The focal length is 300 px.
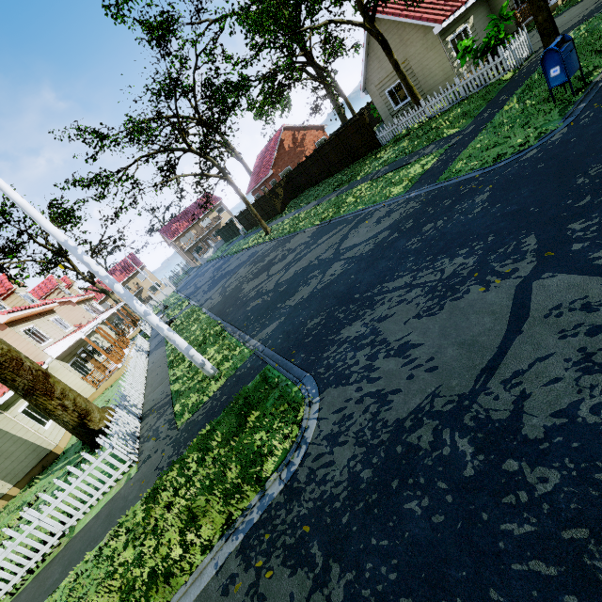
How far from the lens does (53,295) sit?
2898cm

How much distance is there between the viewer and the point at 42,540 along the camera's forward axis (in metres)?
7.18

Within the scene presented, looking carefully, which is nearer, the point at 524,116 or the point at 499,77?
the point at 524,116

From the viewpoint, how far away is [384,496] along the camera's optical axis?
10.4 feet

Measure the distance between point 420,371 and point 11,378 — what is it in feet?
40.6

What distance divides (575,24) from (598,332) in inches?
652

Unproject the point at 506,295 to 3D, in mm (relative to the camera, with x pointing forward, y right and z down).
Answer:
(4109, 2806, -71)

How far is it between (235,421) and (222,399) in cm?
129

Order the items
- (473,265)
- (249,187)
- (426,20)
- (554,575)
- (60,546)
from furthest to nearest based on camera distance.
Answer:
(249,187), (426,20), (60,546), (473,265), (554,575)

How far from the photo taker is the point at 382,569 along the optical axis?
8.82ft

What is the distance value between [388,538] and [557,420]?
1882 mm

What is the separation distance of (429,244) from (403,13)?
59.7 ft

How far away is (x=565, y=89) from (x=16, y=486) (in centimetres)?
2343

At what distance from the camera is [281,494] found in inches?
159

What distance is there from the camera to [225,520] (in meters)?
4.34

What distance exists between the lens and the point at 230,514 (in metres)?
4.36

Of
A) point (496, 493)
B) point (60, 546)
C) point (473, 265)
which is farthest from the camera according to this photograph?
point (60, 546)

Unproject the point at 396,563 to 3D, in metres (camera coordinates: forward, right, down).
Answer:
(2.65, 0.84, 2.32)

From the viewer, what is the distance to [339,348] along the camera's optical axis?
18.9ft

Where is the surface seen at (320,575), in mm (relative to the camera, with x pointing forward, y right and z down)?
(2980, 191, 2715)

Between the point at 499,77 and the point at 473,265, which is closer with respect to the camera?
the point at 473,265

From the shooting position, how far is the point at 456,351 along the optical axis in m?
3.95

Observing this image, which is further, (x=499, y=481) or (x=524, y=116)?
(x=524, y=116)
